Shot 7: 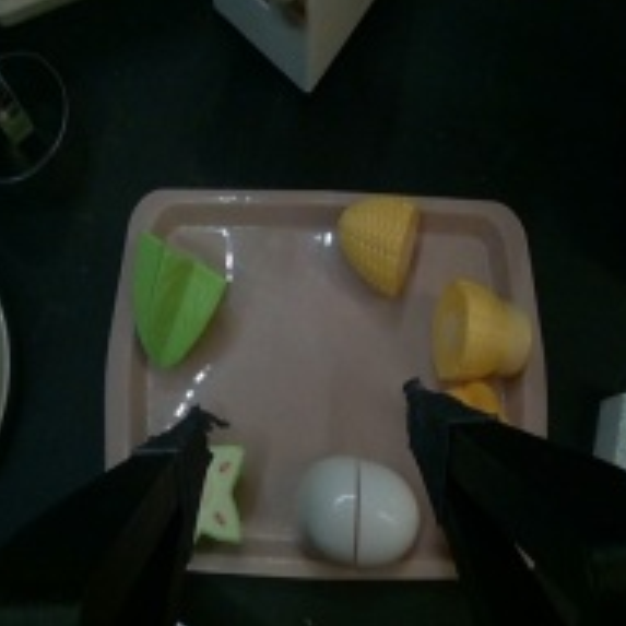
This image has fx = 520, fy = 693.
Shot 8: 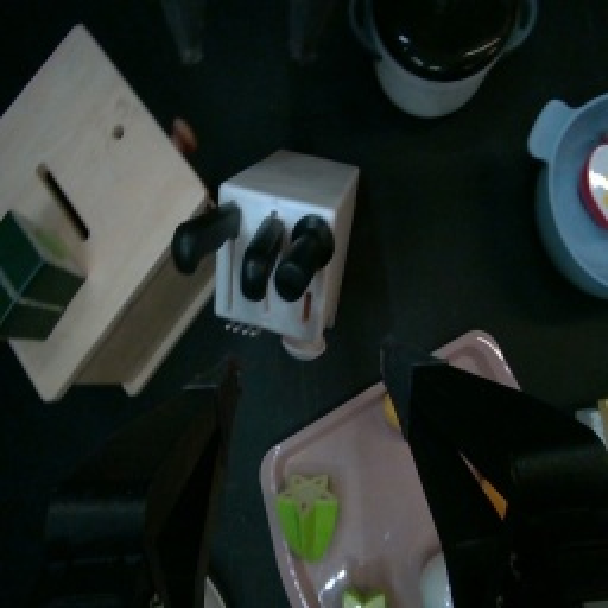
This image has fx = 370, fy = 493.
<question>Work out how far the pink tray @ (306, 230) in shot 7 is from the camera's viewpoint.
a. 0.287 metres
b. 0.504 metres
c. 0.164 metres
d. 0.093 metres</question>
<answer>a</answer>
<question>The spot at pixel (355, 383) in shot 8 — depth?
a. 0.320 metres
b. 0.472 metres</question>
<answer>a</answer>
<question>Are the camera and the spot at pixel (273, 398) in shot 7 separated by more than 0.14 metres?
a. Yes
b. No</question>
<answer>a</answer>
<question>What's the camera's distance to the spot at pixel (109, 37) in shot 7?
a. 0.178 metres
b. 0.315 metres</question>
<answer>b</answer>
